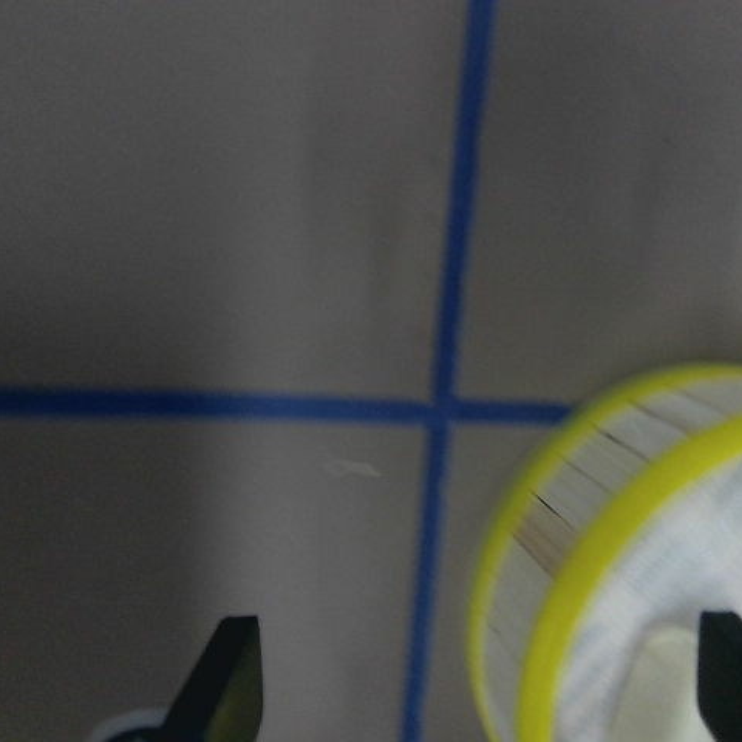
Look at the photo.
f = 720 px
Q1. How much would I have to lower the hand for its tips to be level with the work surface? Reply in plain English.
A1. The fingertips are 12.5 centimetres off the work surface.

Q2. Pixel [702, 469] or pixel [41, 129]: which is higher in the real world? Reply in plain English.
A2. Of pixel [702, 469] and pixel [41, 129], pixel [702, 469] is higher.

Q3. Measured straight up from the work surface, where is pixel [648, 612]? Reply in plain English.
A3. Relative to the work surface, the height of pixel [648, 612] is 3.6 centimetres.

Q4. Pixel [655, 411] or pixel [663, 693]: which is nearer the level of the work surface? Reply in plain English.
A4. The one that's lower is pixel [655, 411].

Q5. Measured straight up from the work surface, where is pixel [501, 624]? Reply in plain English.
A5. Measured up from the work surface, pixel [501, 624] is at 2.8 centimetres.

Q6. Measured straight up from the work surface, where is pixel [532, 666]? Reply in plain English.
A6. Relative to the work surface, the height of pixel [532, 666] is 5.8 centimetres.

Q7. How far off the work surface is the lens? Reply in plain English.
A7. The camera is 25.7 centimetres above the work surface.

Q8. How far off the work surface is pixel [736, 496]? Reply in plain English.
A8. Pixel [736, 496] is 3.1 centimetres above the work surface.

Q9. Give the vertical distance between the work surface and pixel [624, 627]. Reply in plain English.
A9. Relative to the work surface, the height of pixel [624, 627] is 3.7 centimetres.

